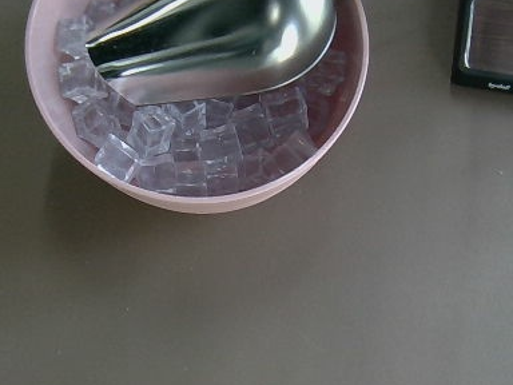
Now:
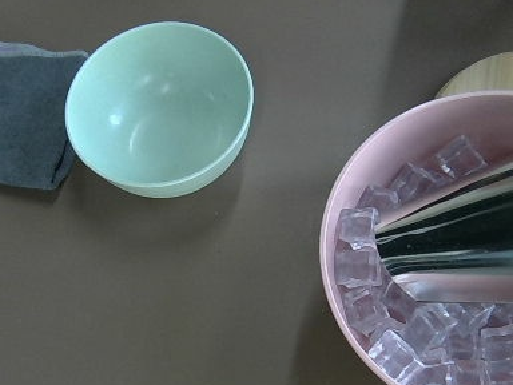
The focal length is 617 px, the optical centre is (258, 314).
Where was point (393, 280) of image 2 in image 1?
[113, 88]
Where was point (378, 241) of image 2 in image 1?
[88, 48]
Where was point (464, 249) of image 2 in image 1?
[168, 48]
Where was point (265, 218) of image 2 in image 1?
[14, 52]
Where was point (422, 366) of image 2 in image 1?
[143, 166]
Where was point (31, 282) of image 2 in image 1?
out of view
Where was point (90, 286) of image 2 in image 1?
out of view
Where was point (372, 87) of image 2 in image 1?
out of view
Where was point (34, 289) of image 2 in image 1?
out of view
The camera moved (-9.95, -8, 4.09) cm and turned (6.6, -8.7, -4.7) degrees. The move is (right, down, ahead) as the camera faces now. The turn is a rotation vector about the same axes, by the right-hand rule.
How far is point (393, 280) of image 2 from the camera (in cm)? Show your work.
In image 1: (113, 88)
Lens distortion: small
Without the rotation = (113, 88) rotated by (-6.6, 8.7, 4.7) degrees = (227, 163)
Shift in x = 227 - 393 = -166 px
Pixels from centre = 227 - 258 = -31 px
Depth = (focal length * move right - pixels from centre * move ahead) / shift = (617 * (-9.95) - (-31) * 4.09) / (-166) = (-6139.15 - (-126.79)) / (-166) = -6012.36 / (-166) = 36.2 cm
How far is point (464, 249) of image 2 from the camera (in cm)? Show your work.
In image 1: (168, 48)
Lens distortion: small
Without the rotation = (168, 48) rotated by (-6.6, 8.7, 4.7) degrees = (282, 128)
Shift in x = 282 - 464 = -182 px
Pixels from centre = 282 - 258 = 24 px
Depth = (focal length * move right - pixels from centre * move ahead) / shift = (617 * (-9.95) - 24 * 4.09) / (-182) = (-6139.15 - 98.16) / (-182) = -6237.31 / (-182) = 34.3 cm
